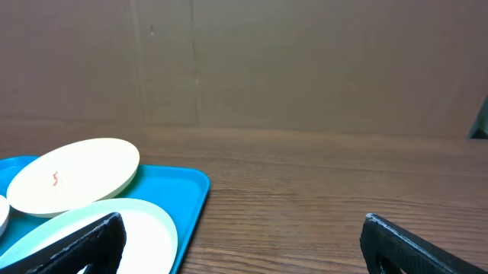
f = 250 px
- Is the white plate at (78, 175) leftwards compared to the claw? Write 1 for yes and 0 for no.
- 1
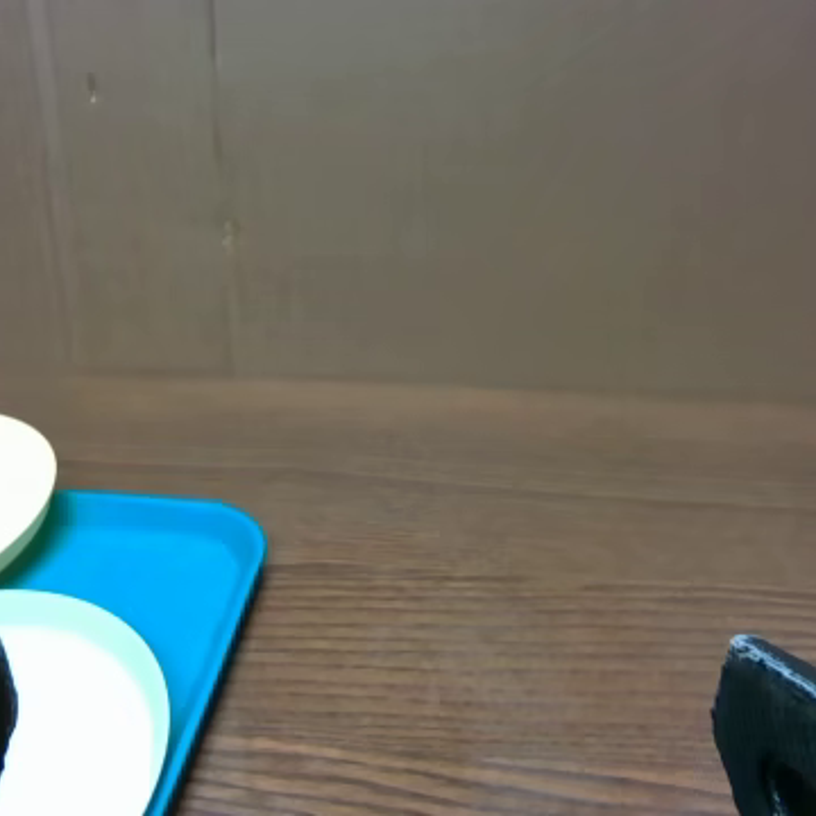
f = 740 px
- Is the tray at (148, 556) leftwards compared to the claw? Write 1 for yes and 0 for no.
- 1
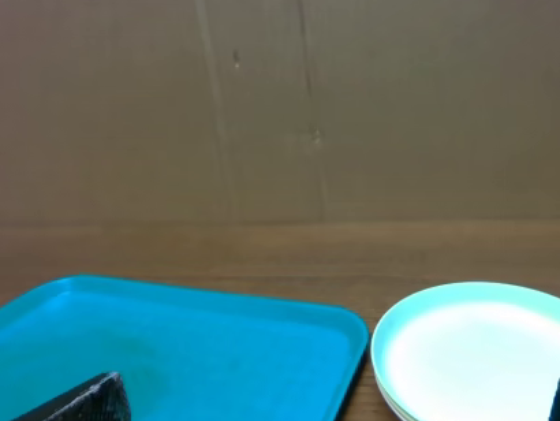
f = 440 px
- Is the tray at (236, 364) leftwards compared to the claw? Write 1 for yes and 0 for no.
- 1
